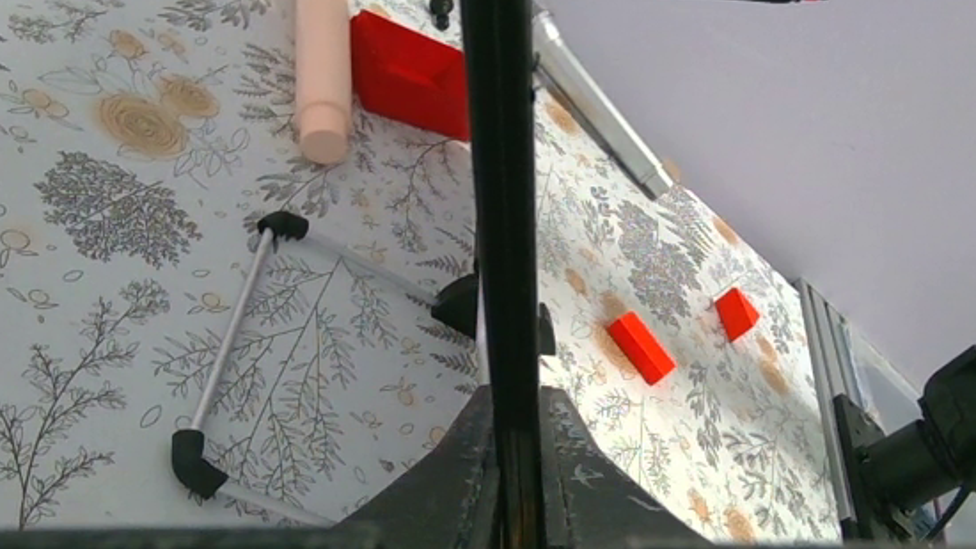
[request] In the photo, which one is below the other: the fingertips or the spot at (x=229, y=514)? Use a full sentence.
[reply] In the photo, the spot at (x=229, y=514) is below the fingertips.
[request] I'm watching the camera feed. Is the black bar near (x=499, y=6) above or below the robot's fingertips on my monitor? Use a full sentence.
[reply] In the picture, the black bar near (x=499, y=6) is above the robot's fingertips.
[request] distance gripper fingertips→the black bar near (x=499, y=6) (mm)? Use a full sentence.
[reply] The black bar near (x=499, y=6) is located 96 mm from the end effector's fingertips.
